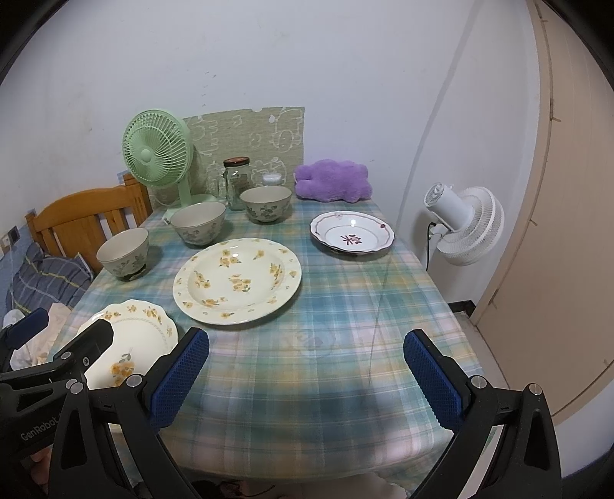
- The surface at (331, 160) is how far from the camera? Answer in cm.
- roughly 65.9 cm
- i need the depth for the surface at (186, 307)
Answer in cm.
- roughly 29.7 cm
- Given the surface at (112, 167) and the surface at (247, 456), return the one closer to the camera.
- the surface at (247, 456)
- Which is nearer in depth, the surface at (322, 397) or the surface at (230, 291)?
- the surface at (322, 397)
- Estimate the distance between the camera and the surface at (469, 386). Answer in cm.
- roughly 6.0 cm
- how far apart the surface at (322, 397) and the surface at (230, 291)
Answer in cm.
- roughly 21.9 cm
